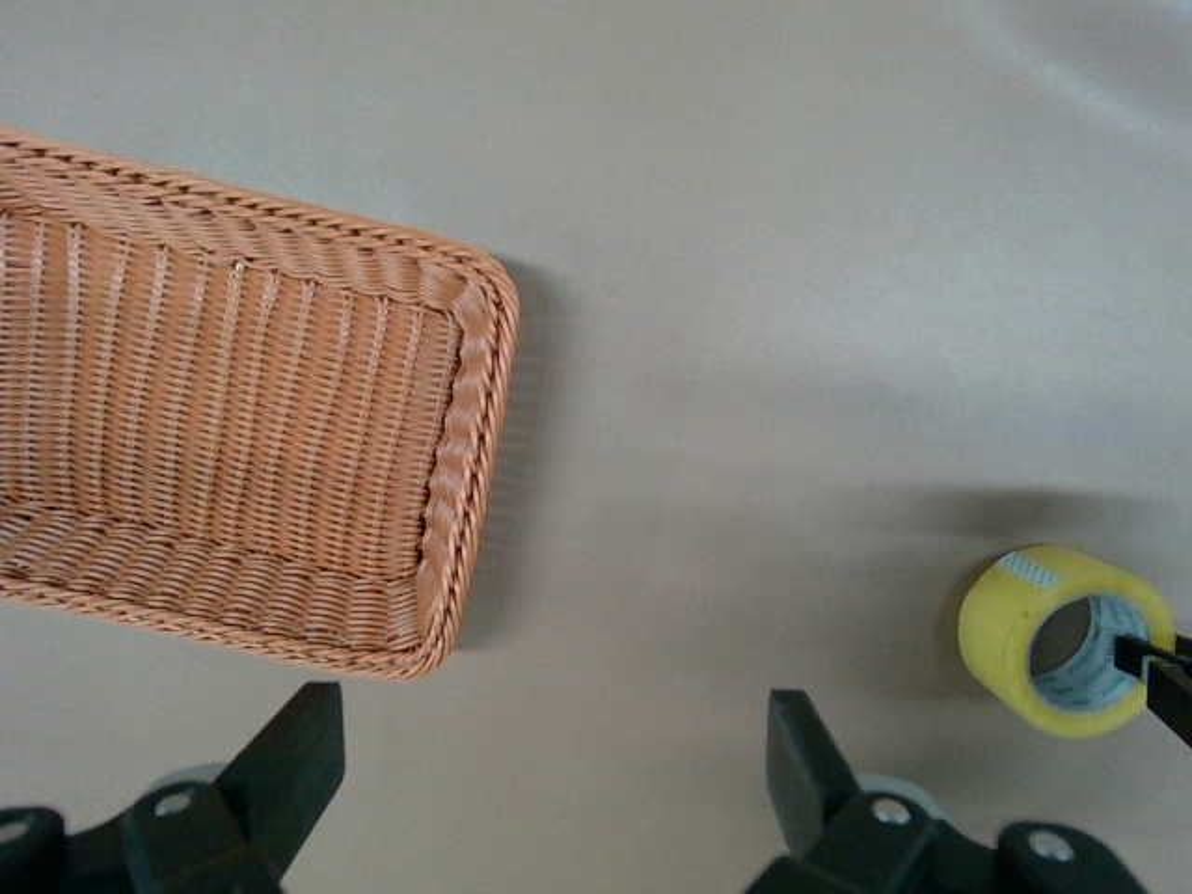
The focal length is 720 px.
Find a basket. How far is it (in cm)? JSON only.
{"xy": [447, 520], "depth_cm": 42.2}
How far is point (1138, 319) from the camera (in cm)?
44.9
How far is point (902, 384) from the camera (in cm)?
45.1
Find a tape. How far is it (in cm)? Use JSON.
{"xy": [1062, 634], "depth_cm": 48.5}
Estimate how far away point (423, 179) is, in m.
0.420
